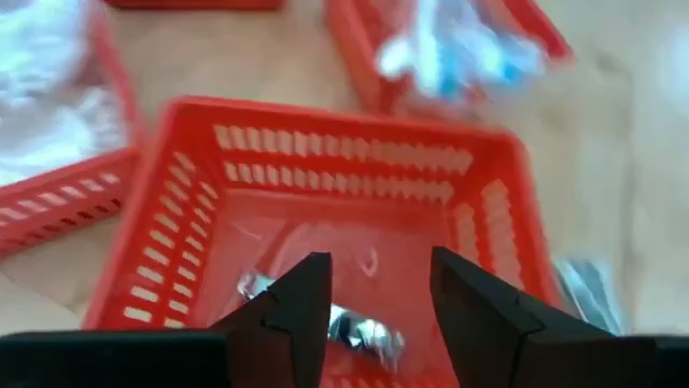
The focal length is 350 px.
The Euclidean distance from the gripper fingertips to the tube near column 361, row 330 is 7 centimeters.
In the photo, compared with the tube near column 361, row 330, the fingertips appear higher.
